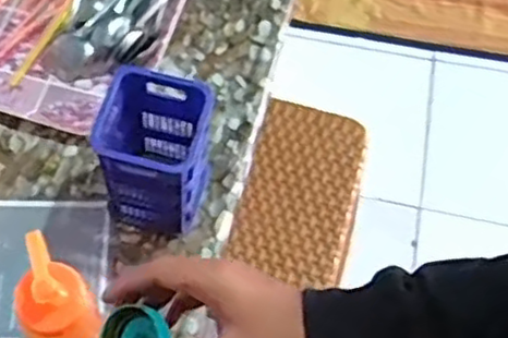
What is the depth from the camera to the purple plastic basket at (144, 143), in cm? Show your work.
Opposite edges: (151, 69), (151, 234)
Real span across the line of sight ≈ 17.2 cm
Span in the image = 234 − 69 = 165 px
Focal length ≈ 740 px
Distance from the camera = focal length × real span ÷ span in the image = 740 × 17.2 ÷ 165 = 77.1 cm
